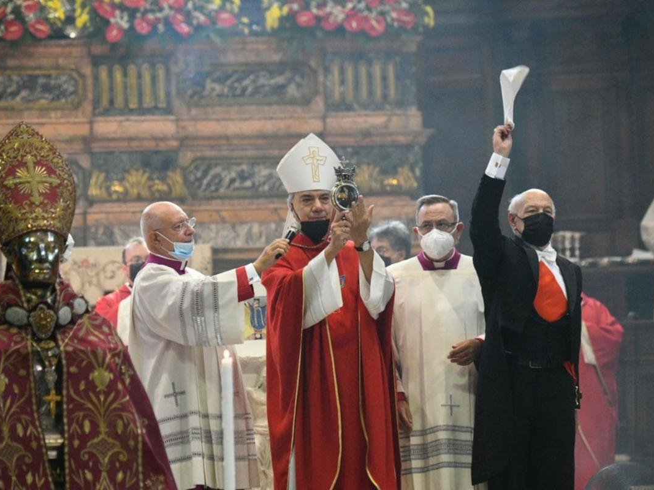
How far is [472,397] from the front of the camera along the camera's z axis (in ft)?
38.0

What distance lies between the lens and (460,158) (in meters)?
21.1

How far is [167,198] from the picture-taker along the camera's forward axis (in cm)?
1876

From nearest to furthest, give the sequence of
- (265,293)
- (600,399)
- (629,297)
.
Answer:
(265,293)
(600,399)
(629,297)

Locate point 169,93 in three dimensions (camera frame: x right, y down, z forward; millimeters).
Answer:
(-1309, -1261, 18884)

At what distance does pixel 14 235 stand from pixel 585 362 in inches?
394

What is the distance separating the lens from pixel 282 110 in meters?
19.0

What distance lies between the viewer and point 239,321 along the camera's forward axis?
10410 millimetres

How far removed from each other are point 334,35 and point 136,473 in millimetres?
12445

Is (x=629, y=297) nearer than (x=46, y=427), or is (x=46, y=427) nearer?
(x=46, y=427)

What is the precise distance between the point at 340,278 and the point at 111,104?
28.5 feet

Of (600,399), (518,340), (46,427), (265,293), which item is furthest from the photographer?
(600,399)

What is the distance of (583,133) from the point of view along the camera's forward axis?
21.2 metres

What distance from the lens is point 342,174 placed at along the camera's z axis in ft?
33.2

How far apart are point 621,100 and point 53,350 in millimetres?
14913

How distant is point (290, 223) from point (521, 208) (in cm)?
114

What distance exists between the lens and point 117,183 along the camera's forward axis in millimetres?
18740

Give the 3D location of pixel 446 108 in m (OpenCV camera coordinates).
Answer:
(1.12, -1.29, 21.38)

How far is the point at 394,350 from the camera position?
11.1 meters

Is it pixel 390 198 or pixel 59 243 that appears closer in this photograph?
pixel 59 243

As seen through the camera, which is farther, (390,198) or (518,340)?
(390,198)

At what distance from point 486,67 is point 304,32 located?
302 centimetres

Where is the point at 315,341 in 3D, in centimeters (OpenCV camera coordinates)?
(-5, 44, 1043)
